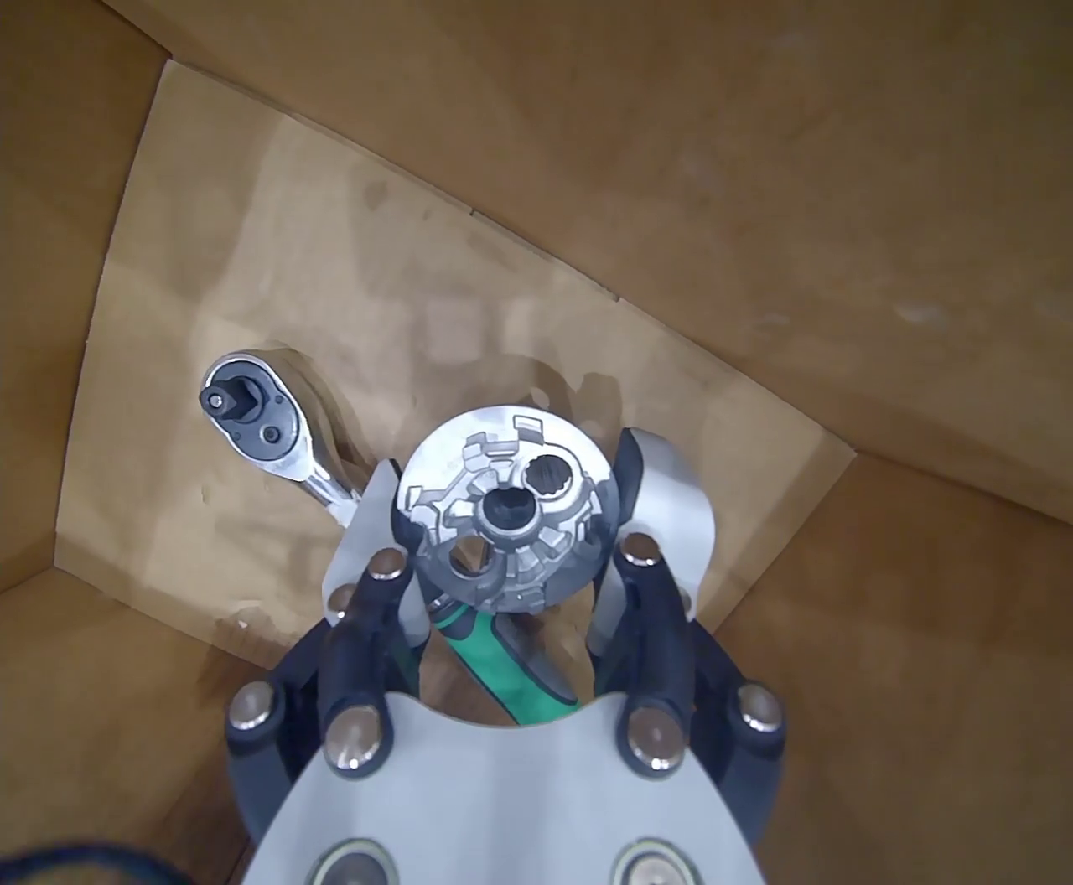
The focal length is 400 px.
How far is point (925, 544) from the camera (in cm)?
11.7
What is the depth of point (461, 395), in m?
0.15
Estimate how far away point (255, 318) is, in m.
0.14
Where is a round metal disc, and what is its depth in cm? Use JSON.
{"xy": [538, 444], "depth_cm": 9.9}
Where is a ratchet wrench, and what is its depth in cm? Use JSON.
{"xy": [250, 413], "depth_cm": 13.1}
